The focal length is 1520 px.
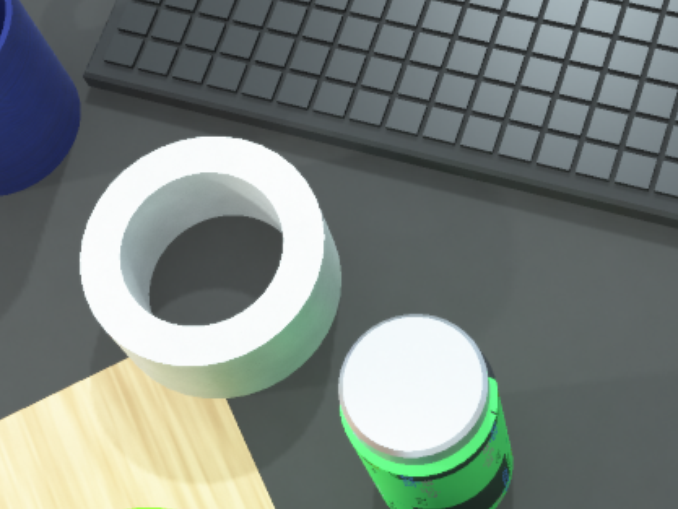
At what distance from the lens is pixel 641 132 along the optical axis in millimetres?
716

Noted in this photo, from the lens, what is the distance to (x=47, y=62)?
746mm

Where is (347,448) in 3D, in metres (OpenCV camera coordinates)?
(0.004, 0.089, 0.697)

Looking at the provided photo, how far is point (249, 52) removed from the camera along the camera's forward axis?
0.768 meters

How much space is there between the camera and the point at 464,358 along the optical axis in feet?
1.884

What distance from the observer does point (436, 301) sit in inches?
28.26

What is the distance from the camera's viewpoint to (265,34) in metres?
0.771

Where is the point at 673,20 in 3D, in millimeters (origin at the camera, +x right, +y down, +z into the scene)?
(162, -114, 736)

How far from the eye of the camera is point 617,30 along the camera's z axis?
0.742 meters

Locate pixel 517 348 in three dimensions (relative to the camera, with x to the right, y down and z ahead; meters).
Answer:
(0.083, 0.044, 0.702)

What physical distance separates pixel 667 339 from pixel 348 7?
0.233 metres

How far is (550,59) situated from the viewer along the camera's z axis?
2.435 ft

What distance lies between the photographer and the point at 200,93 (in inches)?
30.20
